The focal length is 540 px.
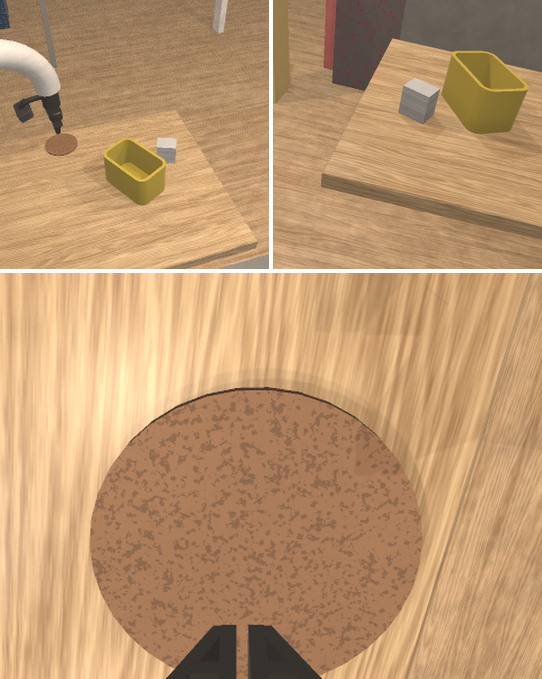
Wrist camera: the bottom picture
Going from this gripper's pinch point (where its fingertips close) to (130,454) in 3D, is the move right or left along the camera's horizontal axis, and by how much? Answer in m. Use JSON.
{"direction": "left", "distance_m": 0.032}

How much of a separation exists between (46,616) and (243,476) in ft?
0.253

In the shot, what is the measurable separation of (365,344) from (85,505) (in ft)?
0.289

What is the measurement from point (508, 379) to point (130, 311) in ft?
2.917

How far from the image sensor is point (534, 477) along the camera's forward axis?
971 millimetres

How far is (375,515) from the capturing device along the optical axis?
0.501 feet

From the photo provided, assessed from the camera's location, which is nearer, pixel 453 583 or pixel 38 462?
pixel 38 462

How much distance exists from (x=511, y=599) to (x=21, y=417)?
1080 millimetres

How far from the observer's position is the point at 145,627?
6.36 inches

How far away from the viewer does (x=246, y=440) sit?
0.143 metres

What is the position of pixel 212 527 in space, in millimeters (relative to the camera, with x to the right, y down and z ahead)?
(-16, 14, 151)

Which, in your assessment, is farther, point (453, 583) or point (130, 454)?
point (453, 583)

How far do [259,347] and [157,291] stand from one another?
0.095 ft

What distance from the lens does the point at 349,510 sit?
0.498 feet

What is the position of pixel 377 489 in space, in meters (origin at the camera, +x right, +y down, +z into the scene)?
(0.029, 0.004, 0.150)

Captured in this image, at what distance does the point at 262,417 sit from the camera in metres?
0.141

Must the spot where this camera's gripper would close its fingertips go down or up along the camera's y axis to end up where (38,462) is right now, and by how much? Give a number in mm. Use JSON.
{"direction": "up", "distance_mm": 38}

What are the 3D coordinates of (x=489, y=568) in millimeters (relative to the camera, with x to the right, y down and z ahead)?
(403, 172, 1029)

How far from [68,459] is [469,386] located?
0.359 ft

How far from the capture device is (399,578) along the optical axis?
0.160m

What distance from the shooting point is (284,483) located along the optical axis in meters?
0.148

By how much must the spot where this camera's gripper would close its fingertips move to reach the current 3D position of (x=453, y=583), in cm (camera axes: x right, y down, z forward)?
(34.6, 16.7, 92.7)

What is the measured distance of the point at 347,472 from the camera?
14.8 cm
